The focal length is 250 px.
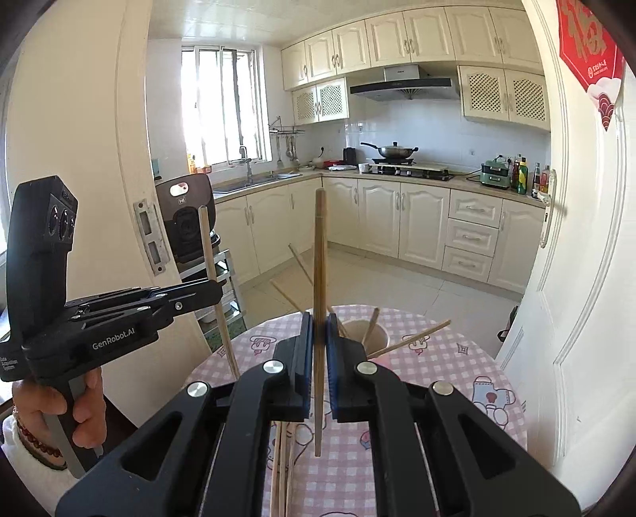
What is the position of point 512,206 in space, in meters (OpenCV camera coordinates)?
(1.297, -0.343, 1.220)

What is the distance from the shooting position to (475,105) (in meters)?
1.283

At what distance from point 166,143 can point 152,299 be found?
2.059 meters

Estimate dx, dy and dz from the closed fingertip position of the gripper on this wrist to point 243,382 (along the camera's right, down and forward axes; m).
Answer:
(-0.025, 0.003, -0.060)

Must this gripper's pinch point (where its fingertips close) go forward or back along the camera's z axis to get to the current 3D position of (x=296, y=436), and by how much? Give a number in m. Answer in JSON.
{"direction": "forward", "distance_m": 0.142}

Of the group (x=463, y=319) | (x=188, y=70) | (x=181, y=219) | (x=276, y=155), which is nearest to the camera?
(x=181, y=219)

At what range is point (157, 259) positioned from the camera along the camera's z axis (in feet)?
1.270

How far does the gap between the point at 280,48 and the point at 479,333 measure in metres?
3.272

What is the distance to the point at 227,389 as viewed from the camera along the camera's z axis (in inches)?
2.83

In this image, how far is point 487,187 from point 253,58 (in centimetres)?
260.7

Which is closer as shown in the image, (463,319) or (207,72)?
(463,319)

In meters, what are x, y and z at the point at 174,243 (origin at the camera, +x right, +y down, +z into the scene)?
(-0.534, -0.055, 0.809)

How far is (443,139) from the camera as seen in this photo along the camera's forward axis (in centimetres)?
180.3

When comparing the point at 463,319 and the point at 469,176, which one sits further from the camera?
the point at 469,176

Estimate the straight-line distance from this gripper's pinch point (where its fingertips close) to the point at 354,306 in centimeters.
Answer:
41.5

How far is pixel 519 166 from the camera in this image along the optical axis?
123.6cm

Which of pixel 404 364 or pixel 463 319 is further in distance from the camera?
pixel 463 319

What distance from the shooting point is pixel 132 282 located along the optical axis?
0.346 meters

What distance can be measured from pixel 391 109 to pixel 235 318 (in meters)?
2.249

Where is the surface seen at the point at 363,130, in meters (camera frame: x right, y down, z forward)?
(0.482, -1.339, 2.294)

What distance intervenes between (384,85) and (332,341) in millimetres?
2117

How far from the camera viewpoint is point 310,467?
226mm

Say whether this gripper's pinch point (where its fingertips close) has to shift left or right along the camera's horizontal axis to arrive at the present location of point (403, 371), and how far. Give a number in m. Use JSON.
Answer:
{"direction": "right", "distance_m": 0.141}

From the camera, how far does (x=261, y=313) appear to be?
1.645 meters

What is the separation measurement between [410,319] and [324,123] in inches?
103.10

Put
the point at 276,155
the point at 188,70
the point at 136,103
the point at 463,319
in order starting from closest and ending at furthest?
1. the point at 136,103
2. the point at 463,319
3. the point at 188,70
4. the point at 276,155

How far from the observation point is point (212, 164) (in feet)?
6.741
